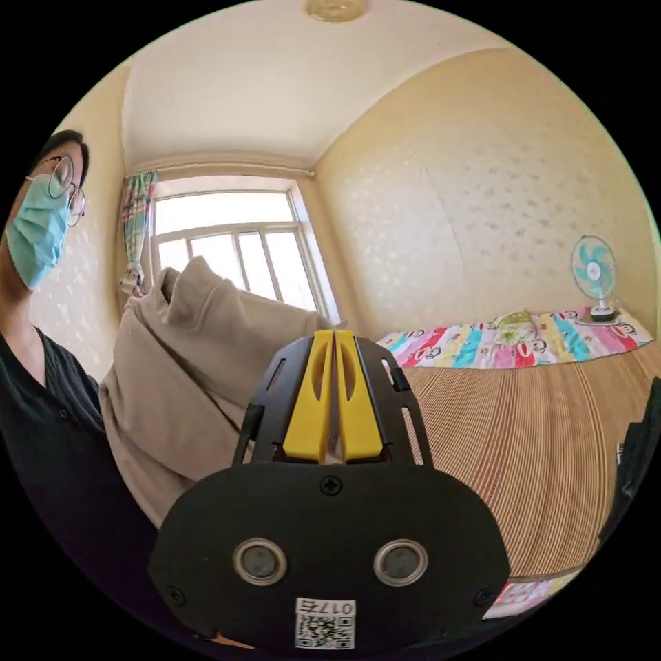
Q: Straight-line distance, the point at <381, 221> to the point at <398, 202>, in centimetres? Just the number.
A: 30
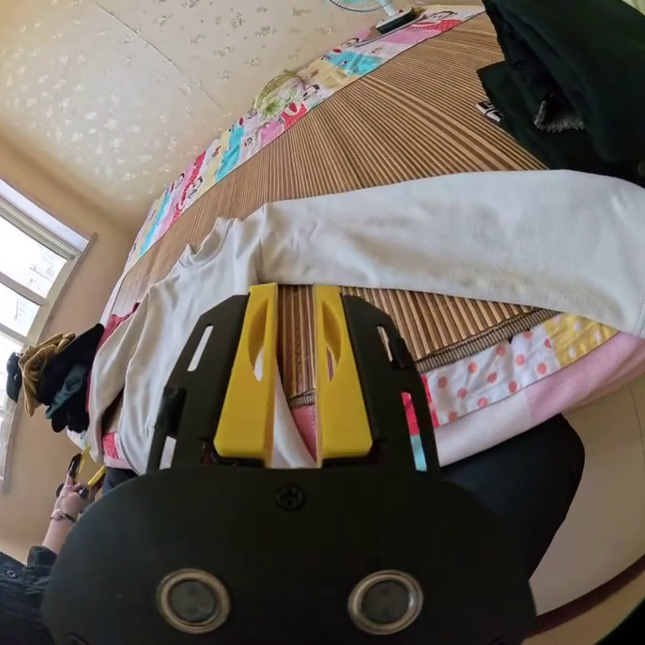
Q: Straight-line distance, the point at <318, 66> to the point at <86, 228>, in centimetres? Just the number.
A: 223
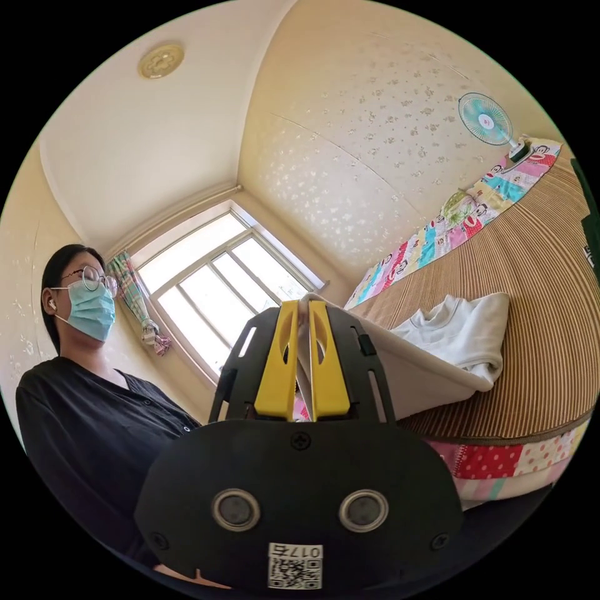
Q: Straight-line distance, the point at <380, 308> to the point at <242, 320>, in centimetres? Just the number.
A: 180
